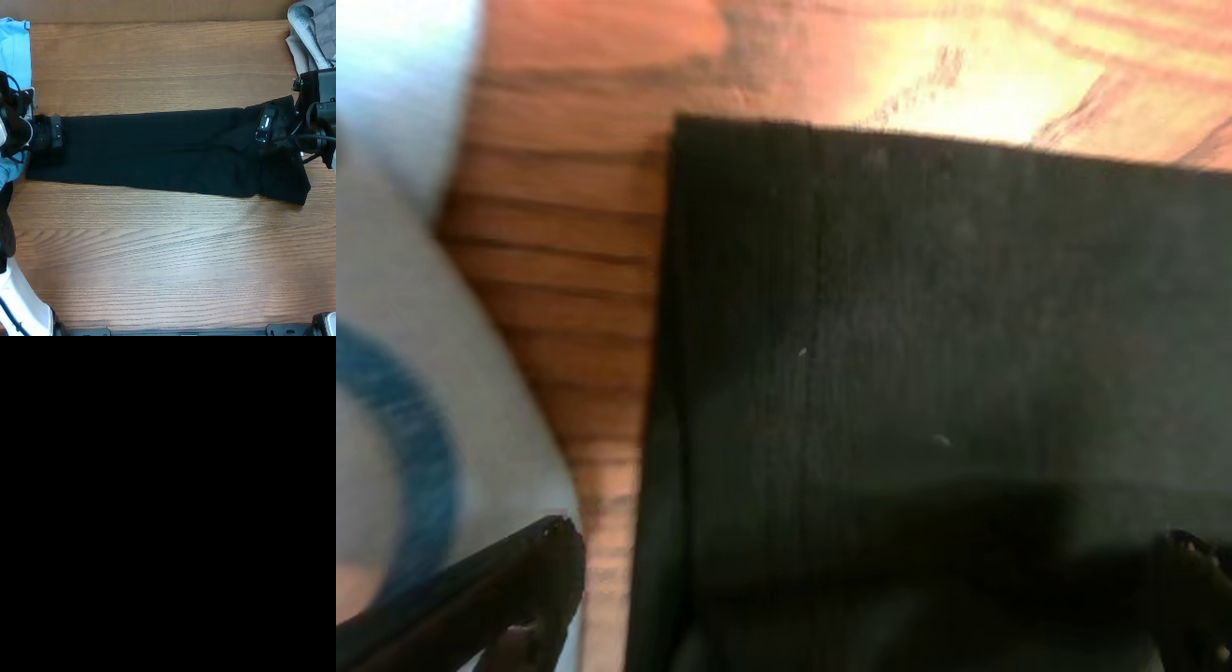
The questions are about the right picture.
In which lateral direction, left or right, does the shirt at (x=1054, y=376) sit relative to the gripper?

Confirmed: right.

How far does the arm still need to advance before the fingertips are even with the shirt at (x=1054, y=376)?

0.030 metres along the approach axis.

